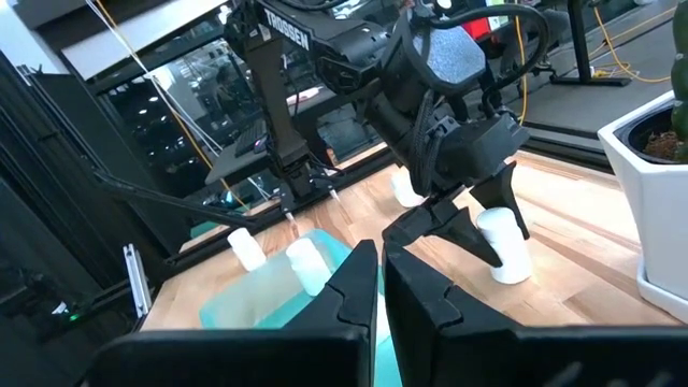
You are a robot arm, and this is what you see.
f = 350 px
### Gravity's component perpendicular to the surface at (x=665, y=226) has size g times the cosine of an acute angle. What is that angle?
81 degrees

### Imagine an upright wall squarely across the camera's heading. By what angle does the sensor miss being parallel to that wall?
22 degrees

